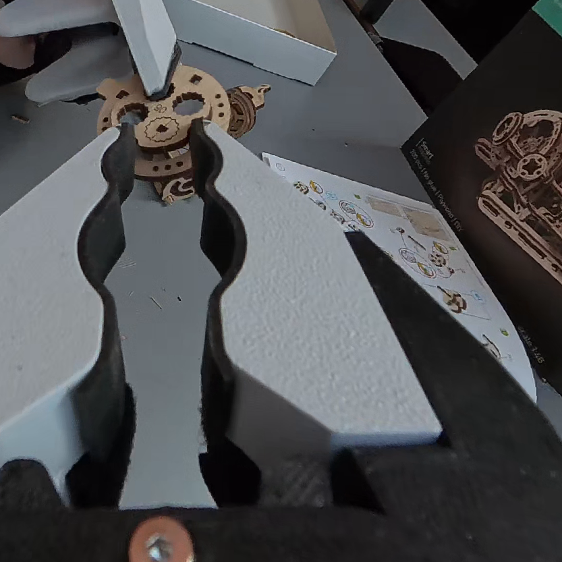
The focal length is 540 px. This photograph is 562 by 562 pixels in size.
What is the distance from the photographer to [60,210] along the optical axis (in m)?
0.094

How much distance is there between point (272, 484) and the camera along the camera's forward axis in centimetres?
6.6

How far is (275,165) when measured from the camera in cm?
34.6

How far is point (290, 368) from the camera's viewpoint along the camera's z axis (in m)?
0.077

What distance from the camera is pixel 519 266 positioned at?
376 mm
